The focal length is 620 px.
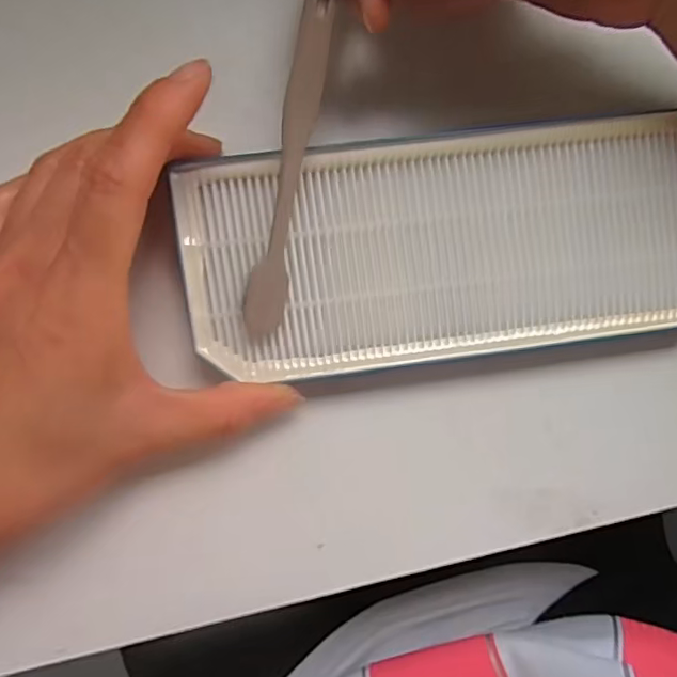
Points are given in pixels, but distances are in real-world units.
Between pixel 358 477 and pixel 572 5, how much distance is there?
189 millimetres

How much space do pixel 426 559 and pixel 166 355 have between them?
134 millimetres

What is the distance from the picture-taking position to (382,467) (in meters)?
0.256

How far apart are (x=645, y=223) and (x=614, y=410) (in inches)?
3.15

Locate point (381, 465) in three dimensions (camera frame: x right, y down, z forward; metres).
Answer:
(0.018, 0.052, 0.256)

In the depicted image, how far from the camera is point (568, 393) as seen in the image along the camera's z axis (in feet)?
0.859

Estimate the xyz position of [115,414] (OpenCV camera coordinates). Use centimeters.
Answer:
(-7.0, 2.4, 19.7)

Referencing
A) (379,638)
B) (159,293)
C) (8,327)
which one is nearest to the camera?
(8,327)

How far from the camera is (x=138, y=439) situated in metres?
0.205

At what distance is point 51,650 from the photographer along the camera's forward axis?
247mm

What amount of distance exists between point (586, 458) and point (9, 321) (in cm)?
22.5

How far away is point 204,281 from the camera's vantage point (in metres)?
0.225

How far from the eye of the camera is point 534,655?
23.0 centimetres

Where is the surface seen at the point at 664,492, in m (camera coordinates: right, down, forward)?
(0.139, 0.066, 0.261)

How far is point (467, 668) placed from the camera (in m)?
0.244

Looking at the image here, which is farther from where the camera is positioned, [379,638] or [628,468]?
[379,638]

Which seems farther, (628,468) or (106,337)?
(628,468)

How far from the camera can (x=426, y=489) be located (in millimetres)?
257

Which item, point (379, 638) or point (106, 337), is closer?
point (106, 337)

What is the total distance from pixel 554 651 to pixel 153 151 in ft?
0.722

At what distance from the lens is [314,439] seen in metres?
0.251

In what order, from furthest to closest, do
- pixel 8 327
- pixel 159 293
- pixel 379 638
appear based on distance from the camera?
pixel 379 638
pixel 159 293
pixel 8 327

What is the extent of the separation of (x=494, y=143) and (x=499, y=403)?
0.105 metres
